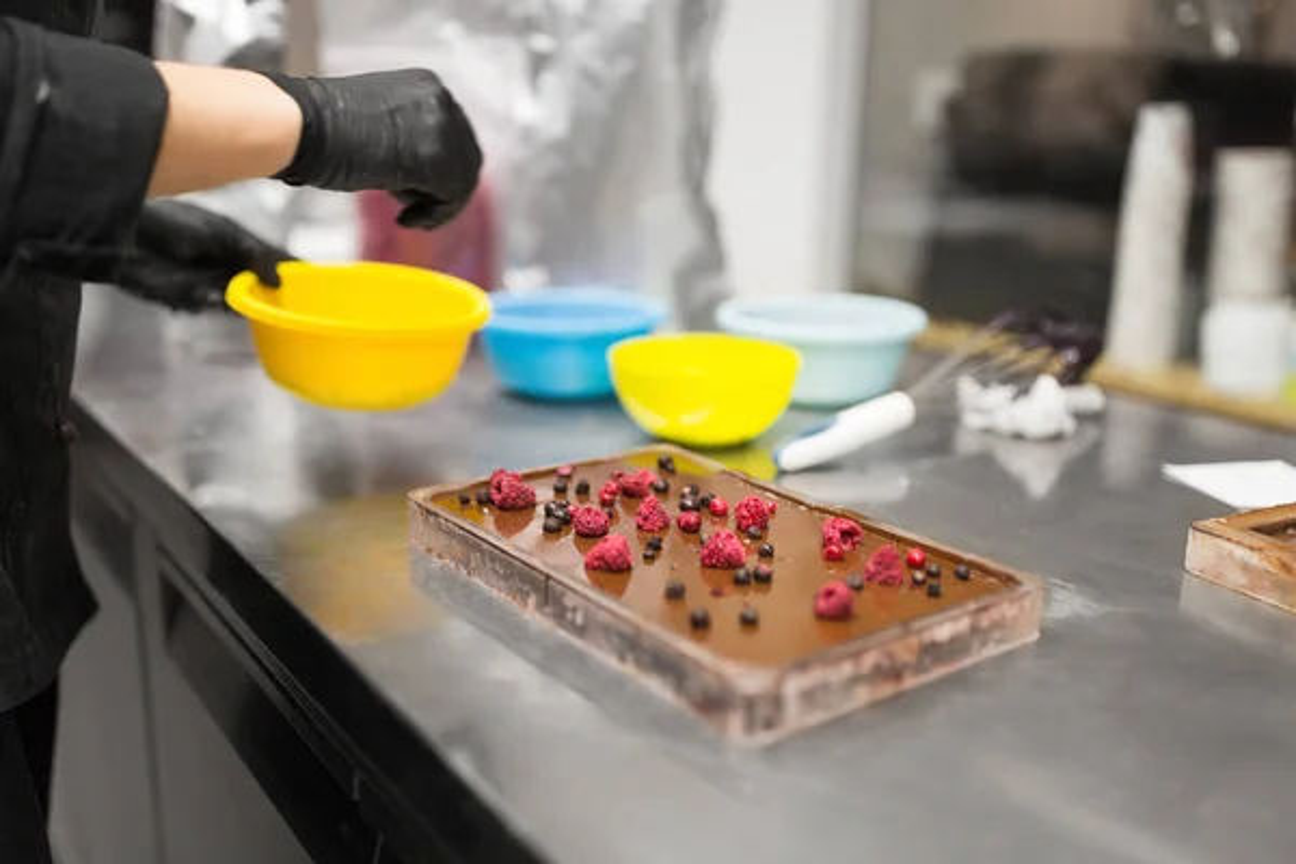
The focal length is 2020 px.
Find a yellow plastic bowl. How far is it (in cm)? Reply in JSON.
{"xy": [361, 331], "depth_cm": 107.5}
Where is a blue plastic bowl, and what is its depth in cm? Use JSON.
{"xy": [832, 340], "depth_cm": 127.7}
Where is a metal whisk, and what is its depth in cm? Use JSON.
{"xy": [977, 361], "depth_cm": 139.2}
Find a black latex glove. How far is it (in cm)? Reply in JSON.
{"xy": [387, 141], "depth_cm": 101.8}
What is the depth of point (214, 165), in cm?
92.6
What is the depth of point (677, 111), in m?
1.486
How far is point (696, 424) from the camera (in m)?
1.184
